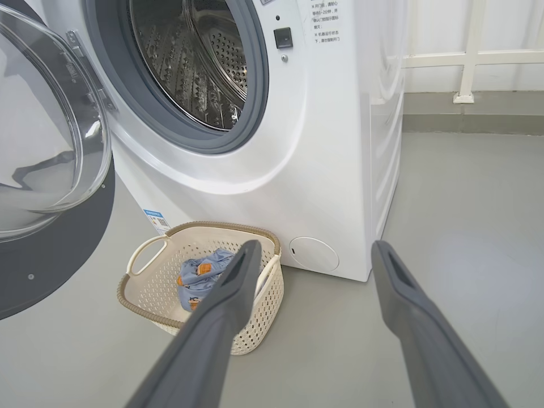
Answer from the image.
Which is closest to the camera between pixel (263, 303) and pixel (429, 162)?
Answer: pixel (263, 303)
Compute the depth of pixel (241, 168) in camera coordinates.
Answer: around 50.1 centimeters
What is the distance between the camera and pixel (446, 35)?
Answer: around 85.3 centimeters
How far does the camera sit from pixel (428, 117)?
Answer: around 91.4 centimeters
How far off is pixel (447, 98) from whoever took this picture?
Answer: around 96.1 centimeters
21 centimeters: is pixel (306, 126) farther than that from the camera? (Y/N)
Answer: Y
